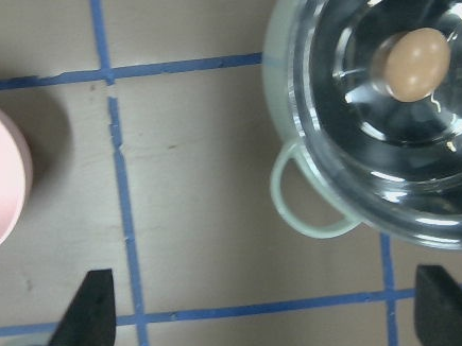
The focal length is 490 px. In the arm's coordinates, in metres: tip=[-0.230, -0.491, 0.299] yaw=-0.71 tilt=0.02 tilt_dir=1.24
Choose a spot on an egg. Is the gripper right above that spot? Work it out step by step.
Egg: pixel (416, 64)
Where the gripper would land: (238, 135)
Gap right in the image ≈ 0.136 m
Gap up in the image ≈ 0.066 m
Image right, in the arm's axes = (cos(yaw), sin(yaw)) = (cos(-0.71), sin(-0.71)) = (0.758, -0.652)
Image up, in the arm's axes = (-sin(yaw), cos(yaw)) = (0.652, 0.758)
Move = gap right × image right + gap up × image up = 0.136 × (0.758, -0.652) + 0.066 × (0.652, 0.758) = (0.146, -0.039) m
Goal = tip + move = (-0.230, -0.491) + (0.146, -0.039) = (-0.084, -0.530) m
Length of the move = √(0.146² + (-0.039)²) = 0.151 m
Lined up (within 0.02 m)? 0.151 ≥ 0.02, so no
